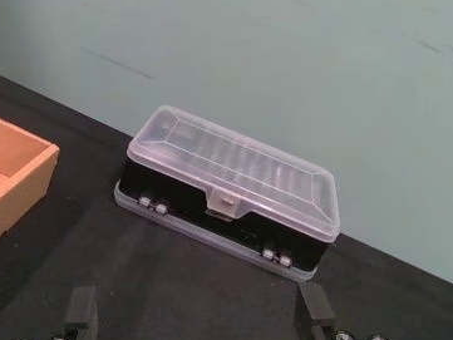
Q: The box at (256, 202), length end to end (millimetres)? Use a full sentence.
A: The span of the box at (256, 202) along its longest direction is 152 millimetres.
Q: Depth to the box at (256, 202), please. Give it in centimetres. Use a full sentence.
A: From the viewpoint of this photo, the box at (256, 202) is 33.3 centimetres away.
